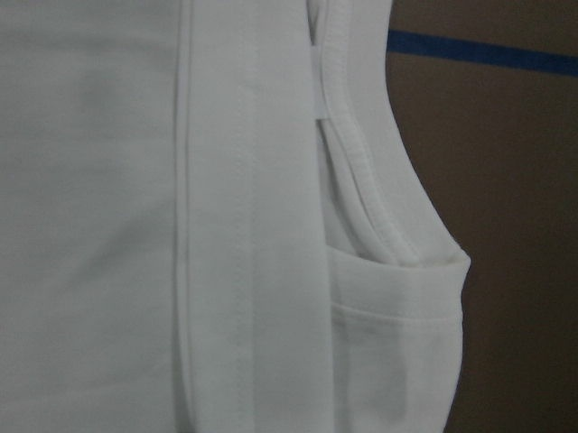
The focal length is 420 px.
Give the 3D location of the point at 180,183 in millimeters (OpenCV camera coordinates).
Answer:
(-39, -11, 147)

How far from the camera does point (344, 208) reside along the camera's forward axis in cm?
16.4

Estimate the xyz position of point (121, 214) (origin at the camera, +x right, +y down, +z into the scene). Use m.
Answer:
(-0.057, 0.000, 0.142)

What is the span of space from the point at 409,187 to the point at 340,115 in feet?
0.134

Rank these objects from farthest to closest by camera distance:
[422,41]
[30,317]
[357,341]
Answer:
[422,41]
[357,341]
[30,317]

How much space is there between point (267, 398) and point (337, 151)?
0.096 m

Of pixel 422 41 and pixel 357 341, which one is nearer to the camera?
pixel 357 341

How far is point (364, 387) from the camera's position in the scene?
0.158m

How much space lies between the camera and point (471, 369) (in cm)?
17.4

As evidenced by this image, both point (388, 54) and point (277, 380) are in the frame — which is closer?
point (277, 380)

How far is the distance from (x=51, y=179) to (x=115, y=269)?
3.7 centimetres

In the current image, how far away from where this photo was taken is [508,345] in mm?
180

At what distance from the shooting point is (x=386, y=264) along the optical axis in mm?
166

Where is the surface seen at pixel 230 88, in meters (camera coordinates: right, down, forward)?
(-0.022, -0.047, 0.155)

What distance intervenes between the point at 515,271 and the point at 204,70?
15.5 centimetres

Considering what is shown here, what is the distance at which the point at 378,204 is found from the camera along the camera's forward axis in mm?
168

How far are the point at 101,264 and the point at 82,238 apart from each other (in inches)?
0.42

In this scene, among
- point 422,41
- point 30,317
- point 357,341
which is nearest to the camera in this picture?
point 30,317

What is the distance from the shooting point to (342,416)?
0.510ft

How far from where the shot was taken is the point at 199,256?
147 mm

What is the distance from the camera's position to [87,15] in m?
0.145

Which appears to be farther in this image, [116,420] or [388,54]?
[388,54]

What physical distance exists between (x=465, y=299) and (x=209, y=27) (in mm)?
149
